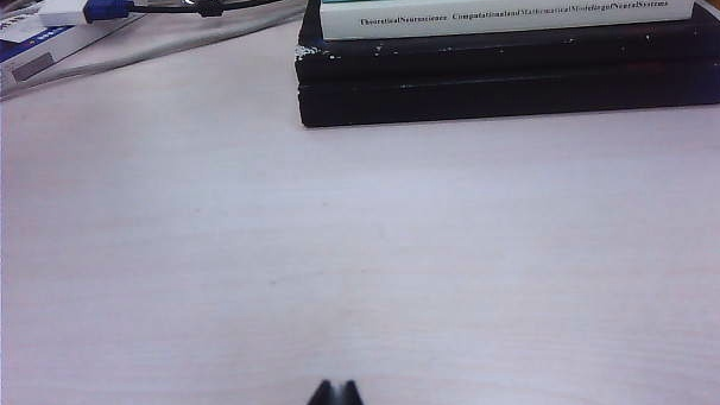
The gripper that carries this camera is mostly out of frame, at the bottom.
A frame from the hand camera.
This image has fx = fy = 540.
Input: how much distance between gripper fingers and the books near (x=510, y=37)
Round it. Say it as you would aloud.
Output: thirty-one centimetres
